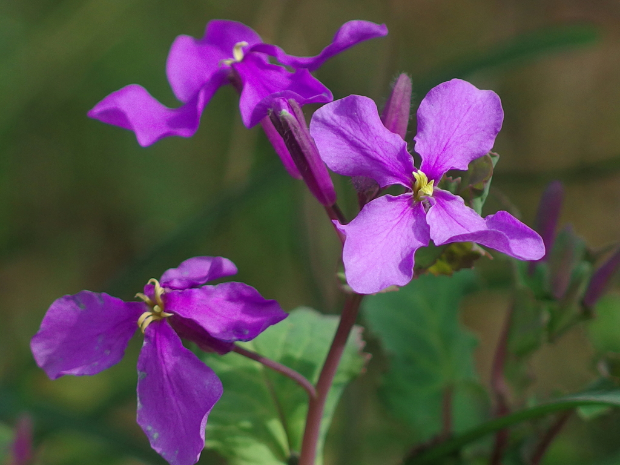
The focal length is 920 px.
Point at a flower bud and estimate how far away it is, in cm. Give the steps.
Position in the image: (303, 149)
Endpoints: (277, 98), (329, 205)
Size in the image = sqrt((329 - 277)^2 + (205 - 98)^2) = 119 px
Real size ≈ 1.5 cm
Distance from the camera = focal length * real size / size in the image = 920 * 1.5 / 119 = 11.6 cm
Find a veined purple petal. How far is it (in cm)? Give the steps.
Position in the image: (154, 111)
Endpoints: (88, 115), (207, 103)
Size in the image = sqrt((207 - 88)^2 + (115 - 103)^2) = 120 px
Real size ≈ 1.6 cm
Distance from the camera = focal length * real size / size in the image = 920 * 1.6 / 120 = 12.3 cm
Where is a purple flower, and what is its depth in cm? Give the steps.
Position in the image: (222, 69)
Endpoints: (91, 117), (385, 32)
Size in the image = sqrt((385 - 91)^2 + (117 - 32)^2) = 306 px
Real size ≈ 4.2 cm
Distance from the camera = focal length * real size / size in the image = 920 * 4.2 / 306 = 12.6 cm
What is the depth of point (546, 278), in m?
0.135
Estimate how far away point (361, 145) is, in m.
0.111
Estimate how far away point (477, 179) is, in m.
0.114
